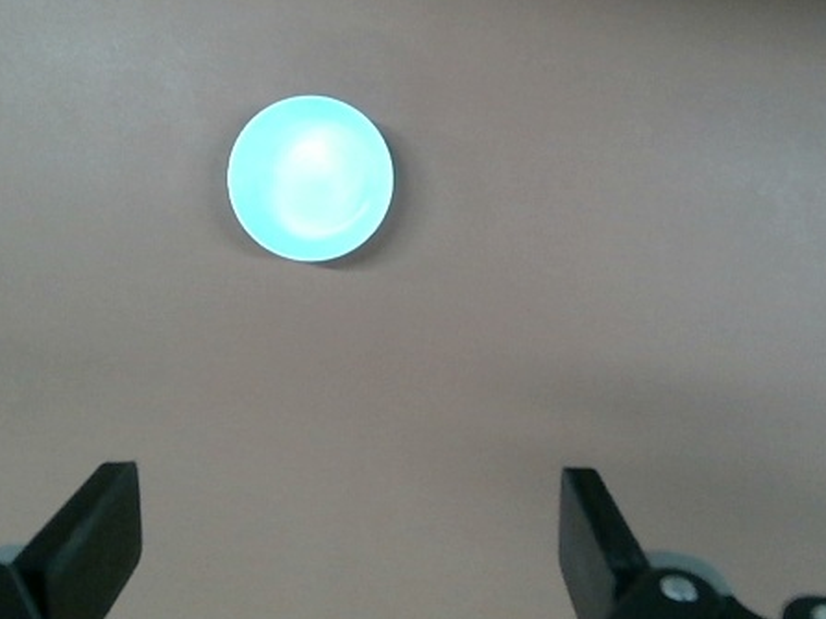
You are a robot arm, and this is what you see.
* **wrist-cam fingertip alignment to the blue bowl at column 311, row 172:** 0.057 m to the left and 0.053 m up
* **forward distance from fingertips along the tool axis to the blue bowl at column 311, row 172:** 0.401 m
